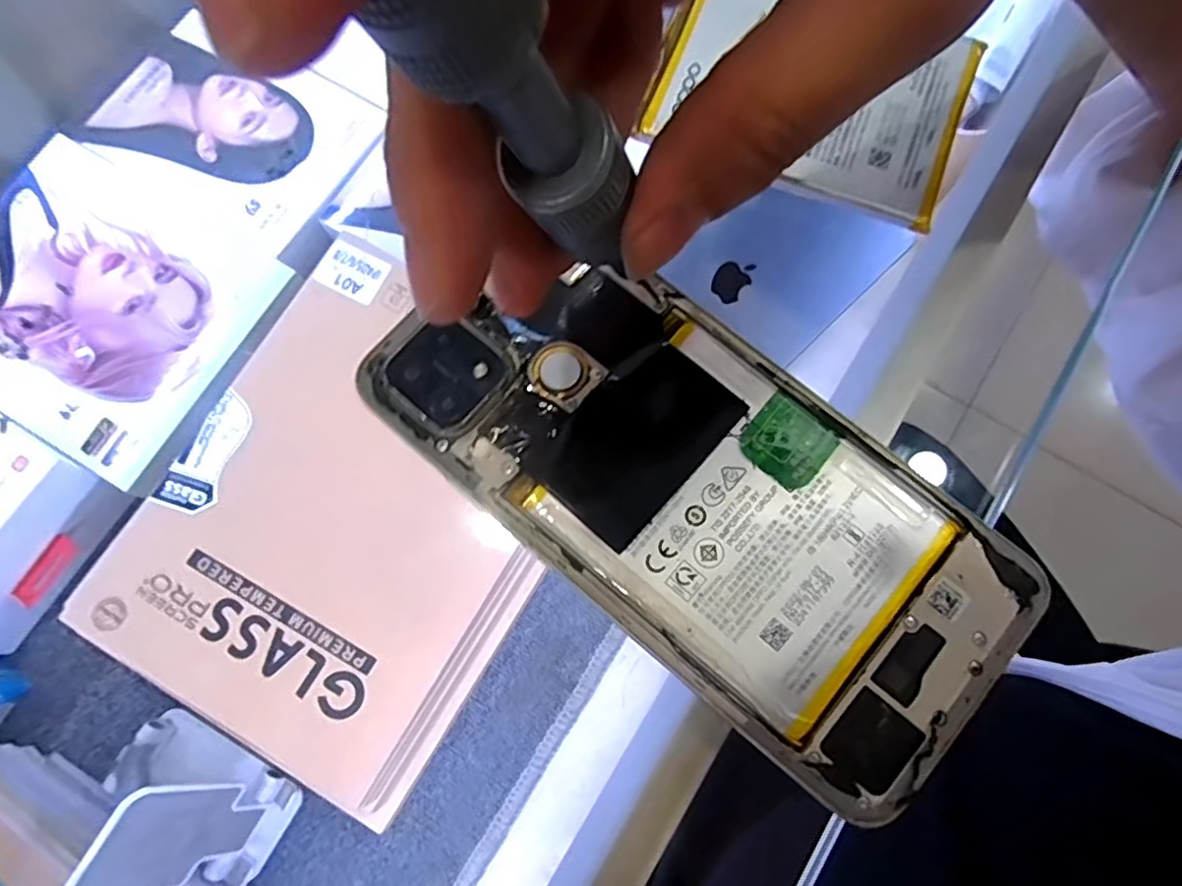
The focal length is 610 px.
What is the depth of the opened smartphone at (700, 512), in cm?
14.6
